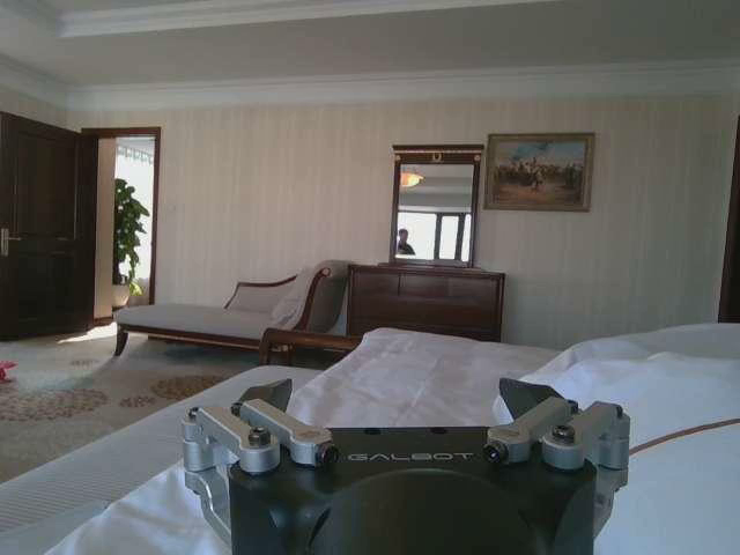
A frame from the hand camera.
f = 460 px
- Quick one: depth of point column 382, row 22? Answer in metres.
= 2.965
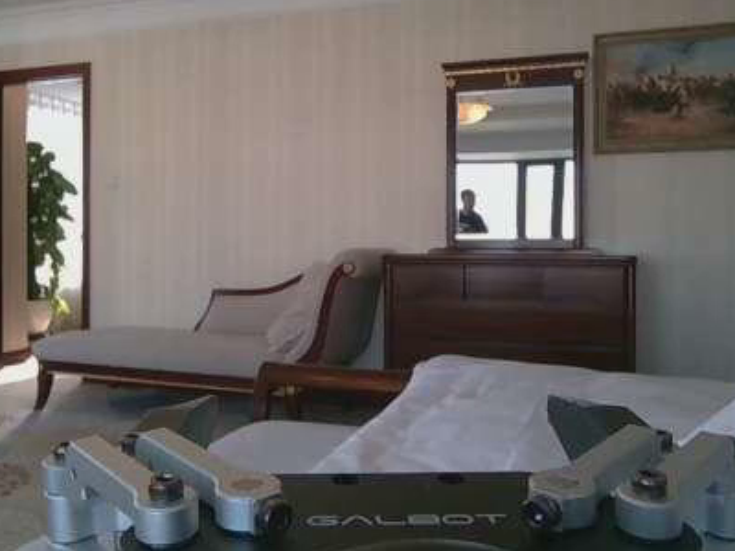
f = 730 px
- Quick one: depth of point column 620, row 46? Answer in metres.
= 3.576
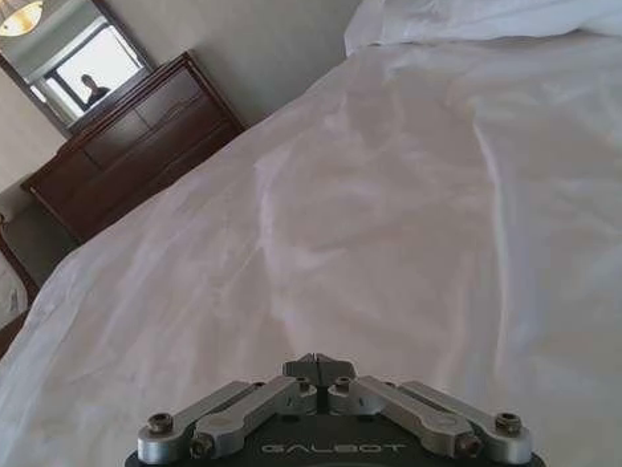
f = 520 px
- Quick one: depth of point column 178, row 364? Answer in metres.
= 0.514
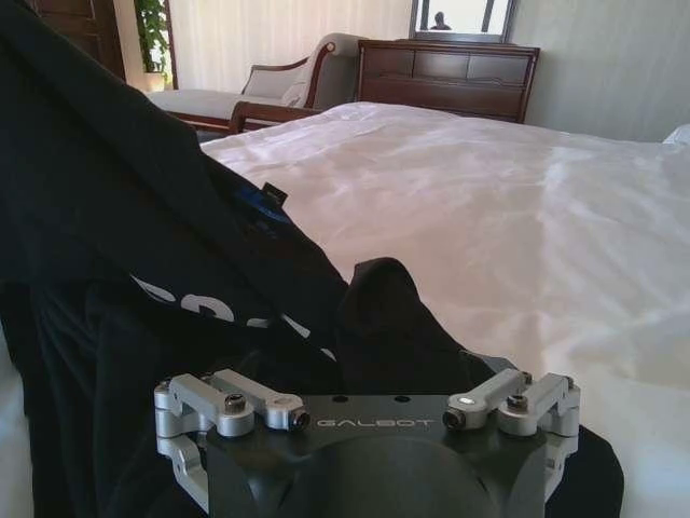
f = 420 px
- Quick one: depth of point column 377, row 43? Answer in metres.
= 2.803
